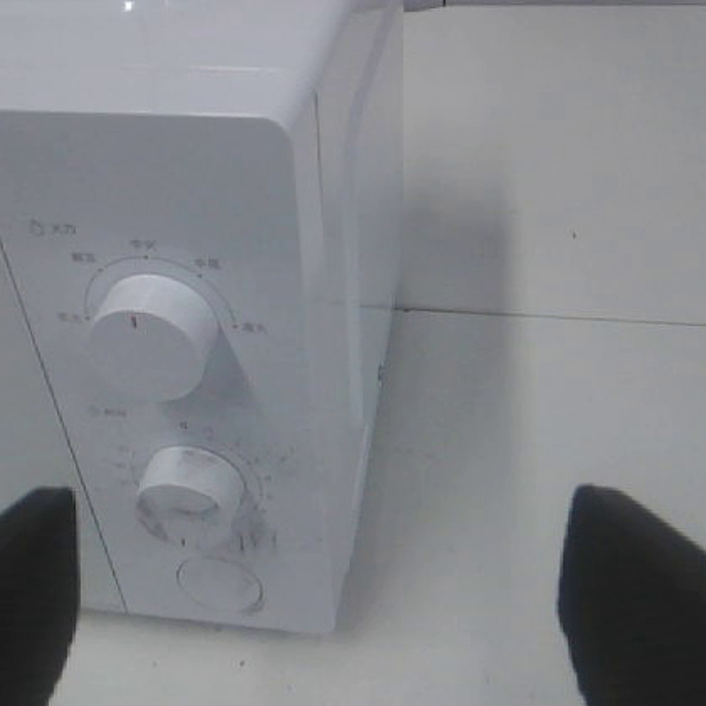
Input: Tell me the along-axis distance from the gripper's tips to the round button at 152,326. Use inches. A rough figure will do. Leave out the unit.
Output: 5
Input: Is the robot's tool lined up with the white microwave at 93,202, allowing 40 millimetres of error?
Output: no
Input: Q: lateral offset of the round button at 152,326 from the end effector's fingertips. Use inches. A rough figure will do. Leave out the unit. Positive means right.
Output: -2
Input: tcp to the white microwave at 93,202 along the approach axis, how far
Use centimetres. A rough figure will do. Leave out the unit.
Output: 14
